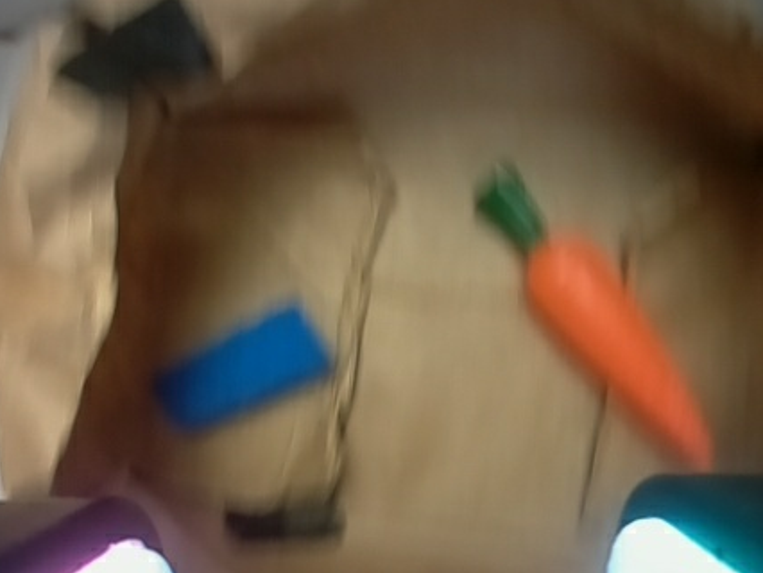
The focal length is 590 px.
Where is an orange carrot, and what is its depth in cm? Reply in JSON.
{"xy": [608, 337], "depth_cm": 21.1}
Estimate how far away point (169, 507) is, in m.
0.244
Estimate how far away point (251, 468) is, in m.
0.240
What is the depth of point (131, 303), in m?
0.244
